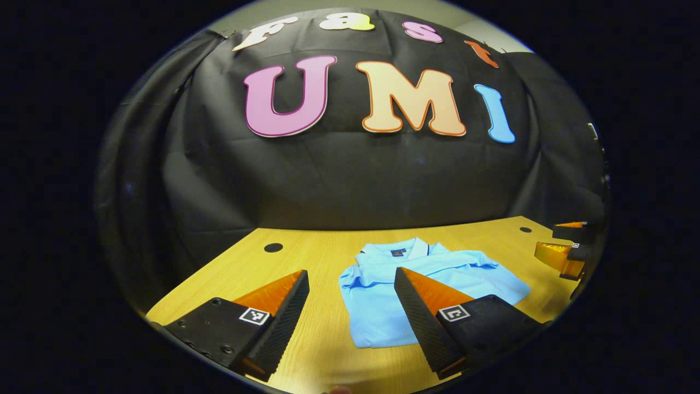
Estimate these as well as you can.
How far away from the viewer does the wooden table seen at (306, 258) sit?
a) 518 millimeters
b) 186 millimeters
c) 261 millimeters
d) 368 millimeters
d)
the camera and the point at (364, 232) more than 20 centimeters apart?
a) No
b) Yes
b)
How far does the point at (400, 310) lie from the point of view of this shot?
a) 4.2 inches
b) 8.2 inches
b)
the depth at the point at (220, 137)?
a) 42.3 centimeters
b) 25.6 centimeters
a)
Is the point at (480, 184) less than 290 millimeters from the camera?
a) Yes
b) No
b)
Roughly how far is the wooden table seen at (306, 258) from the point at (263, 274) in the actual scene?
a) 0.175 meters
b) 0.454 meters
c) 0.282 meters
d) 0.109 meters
d)
